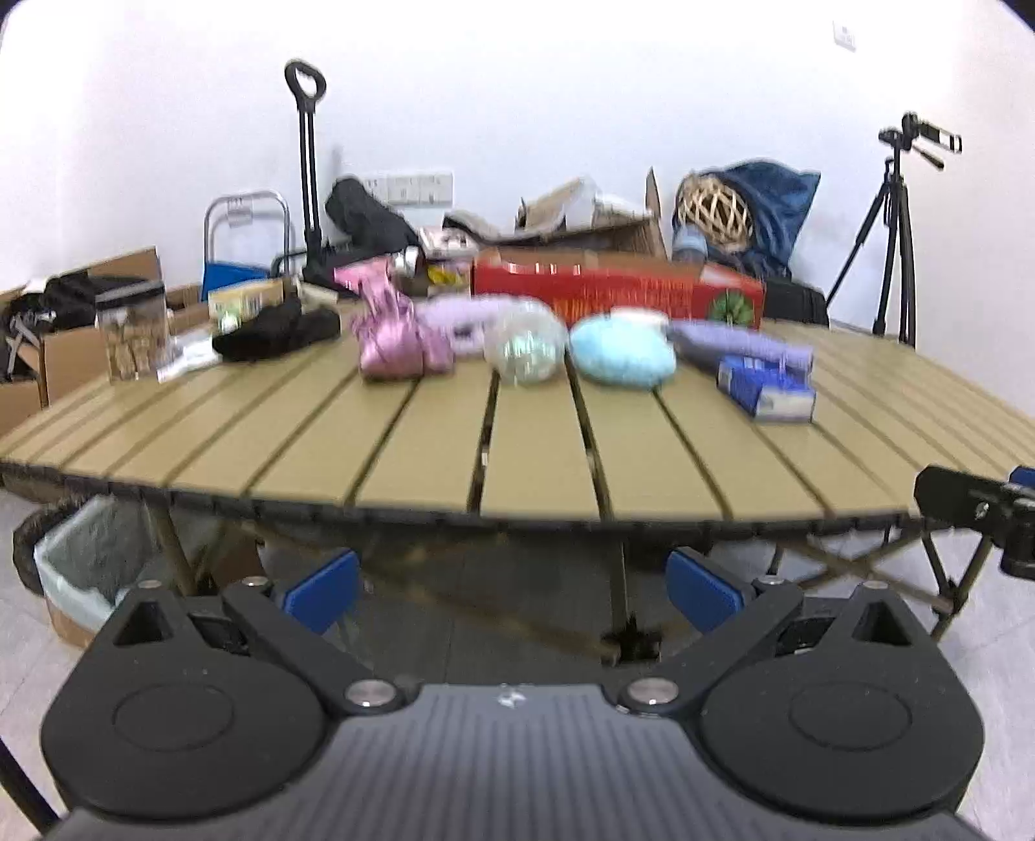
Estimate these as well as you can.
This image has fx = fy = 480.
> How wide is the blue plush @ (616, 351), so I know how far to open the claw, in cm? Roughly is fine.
About 8 cm, judging by the image.
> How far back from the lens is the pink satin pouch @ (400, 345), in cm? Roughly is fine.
That's 35 cm.
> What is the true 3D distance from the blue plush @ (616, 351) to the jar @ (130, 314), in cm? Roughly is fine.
Around 47 cm, point to point.
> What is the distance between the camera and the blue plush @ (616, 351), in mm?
It's about 348 mm away.
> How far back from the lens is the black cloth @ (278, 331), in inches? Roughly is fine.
About 16 in from the camera.
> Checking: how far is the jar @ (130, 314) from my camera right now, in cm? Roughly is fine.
I'd estimate 37 cm.
